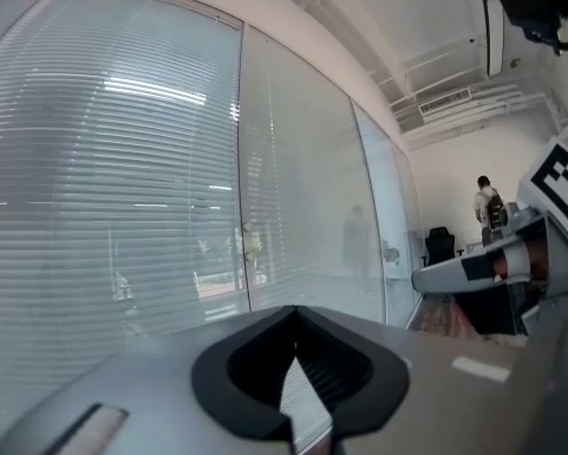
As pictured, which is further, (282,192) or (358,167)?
(358,167)

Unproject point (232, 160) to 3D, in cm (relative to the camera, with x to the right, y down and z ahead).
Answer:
(-16.3, -20.8, 52.5)

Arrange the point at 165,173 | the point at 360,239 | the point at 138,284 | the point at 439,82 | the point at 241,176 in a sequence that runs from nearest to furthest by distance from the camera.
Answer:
the point at 138,284, the point at 165,173, the point at 241,176, the point at 360,239, the point at 439,82

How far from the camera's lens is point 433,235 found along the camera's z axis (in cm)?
220.0

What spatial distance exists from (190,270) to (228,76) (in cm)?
68.8

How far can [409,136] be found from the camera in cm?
227.0

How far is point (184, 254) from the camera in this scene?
1.357 ft

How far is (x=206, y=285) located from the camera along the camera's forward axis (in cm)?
43.4

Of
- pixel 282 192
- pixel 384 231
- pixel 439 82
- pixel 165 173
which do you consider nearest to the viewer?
pixel 165 173

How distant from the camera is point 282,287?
0.581 m

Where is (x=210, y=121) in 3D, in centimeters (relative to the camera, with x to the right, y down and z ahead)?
(-23.3, -33.0, 48.9)

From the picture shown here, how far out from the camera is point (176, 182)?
419 millimetres

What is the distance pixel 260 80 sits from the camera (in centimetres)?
63.5

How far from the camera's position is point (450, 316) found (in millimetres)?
1306

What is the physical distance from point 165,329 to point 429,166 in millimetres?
3517

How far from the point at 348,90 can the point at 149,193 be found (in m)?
1.632

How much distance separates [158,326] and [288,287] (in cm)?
40.0

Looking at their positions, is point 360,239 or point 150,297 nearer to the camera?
point 150,297

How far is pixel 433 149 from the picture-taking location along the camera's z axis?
2235mm

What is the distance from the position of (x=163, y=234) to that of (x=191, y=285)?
141 millimetres

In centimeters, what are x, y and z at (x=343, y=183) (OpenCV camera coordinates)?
(31.6, -23.6, 90.8)

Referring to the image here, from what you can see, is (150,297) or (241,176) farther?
(241,176)

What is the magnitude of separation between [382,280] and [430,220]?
2075mm
